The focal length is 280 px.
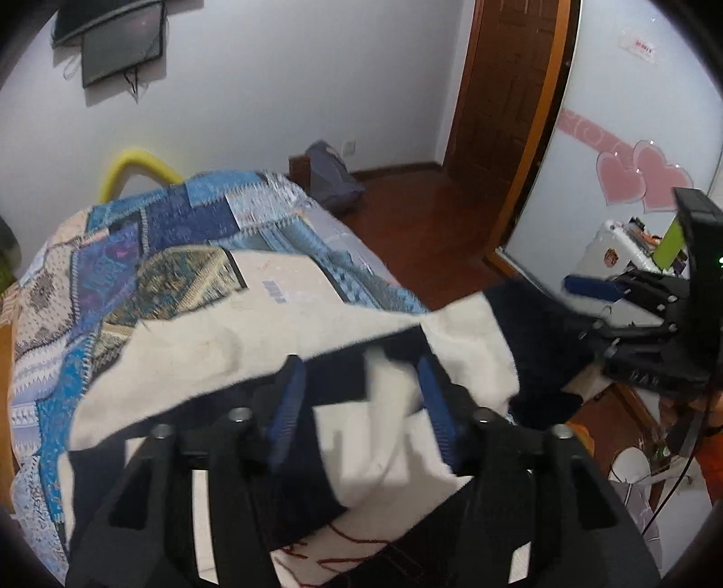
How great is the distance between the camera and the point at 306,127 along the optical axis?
4.499ft

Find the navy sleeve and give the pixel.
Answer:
(542, 335)

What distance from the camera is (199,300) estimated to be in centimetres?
29.9

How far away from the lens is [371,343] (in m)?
0.282

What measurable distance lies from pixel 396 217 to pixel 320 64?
1.006 m

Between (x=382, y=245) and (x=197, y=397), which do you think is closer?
(x=197, y=397)

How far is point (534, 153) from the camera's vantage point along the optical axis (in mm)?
866

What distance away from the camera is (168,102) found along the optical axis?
0.817m

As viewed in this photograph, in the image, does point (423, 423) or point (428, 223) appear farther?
point (428, 223)

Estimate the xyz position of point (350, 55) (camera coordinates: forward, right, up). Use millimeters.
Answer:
(1153, -66, 1337)

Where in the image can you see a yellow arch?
(134, 156)

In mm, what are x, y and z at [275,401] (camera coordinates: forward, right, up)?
(85, -29, -37)

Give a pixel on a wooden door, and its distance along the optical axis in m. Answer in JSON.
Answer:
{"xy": [506, 91], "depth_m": 1.291}

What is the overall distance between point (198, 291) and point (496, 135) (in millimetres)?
1992

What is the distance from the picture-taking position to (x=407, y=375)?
26.5 centimetres

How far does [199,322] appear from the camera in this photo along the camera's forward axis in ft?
0.859

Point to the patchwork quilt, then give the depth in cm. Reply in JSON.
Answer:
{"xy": [149, 235], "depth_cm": 45.7}

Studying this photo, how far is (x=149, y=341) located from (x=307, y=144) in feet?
5.043

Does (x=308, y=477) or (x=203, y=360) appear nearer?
(x=308, y=477)

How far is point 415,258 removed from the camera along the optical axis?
132.6 cm

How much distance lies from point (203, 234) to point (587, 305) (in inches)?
41.40
